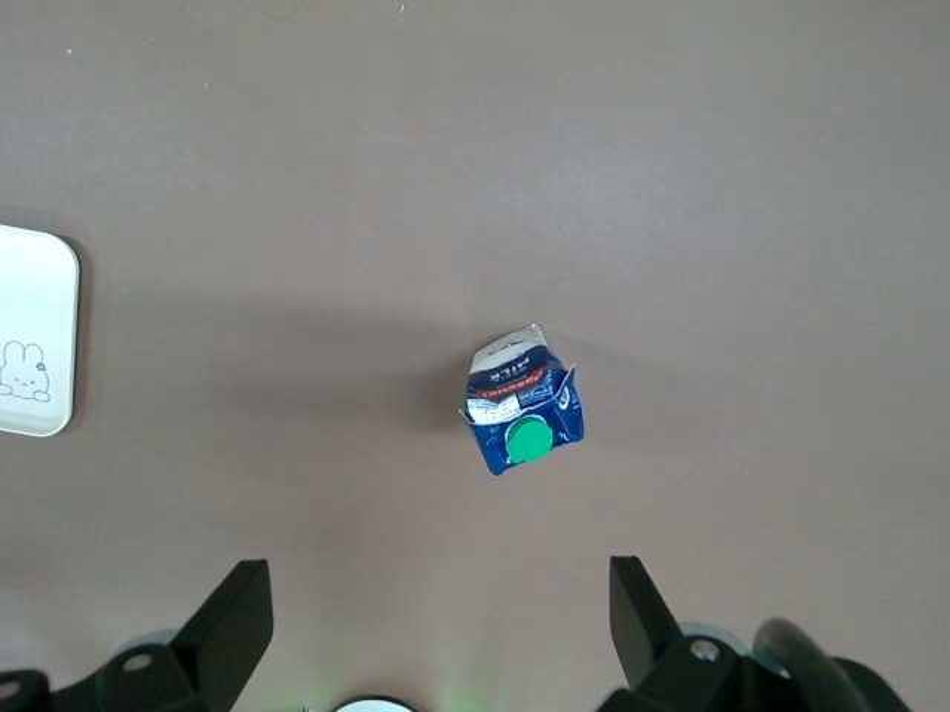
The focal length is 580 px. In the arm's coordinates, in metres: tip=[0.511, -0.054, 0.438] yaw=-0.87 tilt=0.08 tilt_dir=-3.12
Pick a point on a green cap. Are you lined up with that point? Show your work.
Green cap: at (529, 438)
Going straight down, the gripper lands at: (483, 345)
Gap right in the image ≈ 0.037 m
Gap up in the image ≈ -0.037 m
Image right, in the arm's axes = (cos(yaw), sin(yaw)) = (cos(-0.87), sin(-0.87)) = (0.645, -0.764)
Image up, in the arm's axes = (-sin(yaw), cos(yaw)) = (0.764, 0.645)
Move = gap right × image right + gap up × image up = 0.037 × (0.645, -0.764) + (-0.037) × (0.764, 0.645) = (-0.004, -0.052) m
Goal = tip + move = (0.511, -0.054) + (-0.004, -0.052) = (0.507, -0.106) m
Distance to move = √((-0.004)² + (-0.052)²) = 0.052 m
Lined up (within 0.02 m)? 0.052 ≥ 0.02, so no
